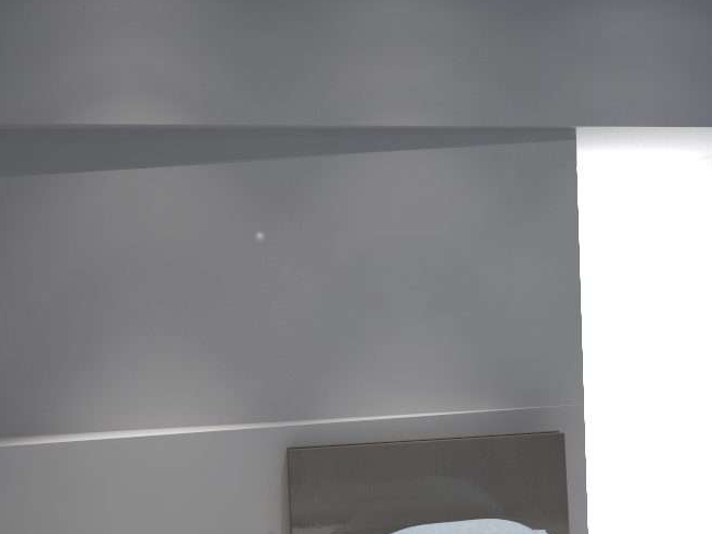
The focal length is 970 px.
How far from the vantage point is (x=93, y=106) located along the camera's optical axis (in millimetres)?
3530

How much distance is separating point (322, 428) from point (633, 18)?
2.03m

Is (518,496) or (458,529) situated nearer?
(458,529)

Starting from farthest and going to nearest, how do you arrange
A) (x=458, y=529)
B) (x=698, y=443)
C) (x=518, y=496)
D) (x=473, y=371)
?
(x=698, y=443) > (x=473, y=371) > (x=518, y=496) > (x=458, y=529)

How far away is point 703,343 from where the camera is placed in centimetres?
478

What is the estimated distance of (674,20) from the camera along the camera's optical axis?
12.8 ft

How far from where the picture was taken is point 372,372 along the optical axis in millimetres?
3702

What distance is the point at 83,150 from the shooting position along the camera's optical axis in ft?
11.8

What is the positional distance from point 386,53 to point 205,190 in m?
0.85

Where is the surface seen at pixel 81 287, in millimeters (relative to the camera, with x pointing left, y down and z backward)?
(991, 76, -3586)

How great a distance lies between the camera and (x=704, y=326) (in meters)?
4.77

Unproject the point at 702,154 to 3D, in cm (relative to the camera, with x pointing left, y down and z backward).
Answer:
(-169, -55, -468)

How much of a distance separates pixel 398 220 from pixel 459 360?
592 mm

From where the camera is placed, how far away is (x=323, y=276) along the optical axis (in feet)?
12.1

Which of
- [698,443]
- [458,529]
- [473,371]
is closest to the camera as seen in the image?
[458,529]

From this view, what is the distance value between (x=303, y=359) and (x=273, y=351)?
11 centimetres

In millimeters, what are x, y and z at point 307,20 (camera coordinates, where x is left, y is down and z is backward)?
(174, -907, -3662)

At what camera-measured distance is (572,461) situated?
149 inches

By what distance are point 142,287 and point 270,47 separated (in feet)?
3.26

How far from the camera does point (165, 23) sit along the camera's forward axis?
358 centimetres

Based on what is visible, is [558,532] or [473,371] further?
[473,371]

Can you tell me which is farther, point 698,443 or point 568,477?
point 698,443

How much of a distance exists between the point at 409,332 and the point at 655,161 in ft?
6.25
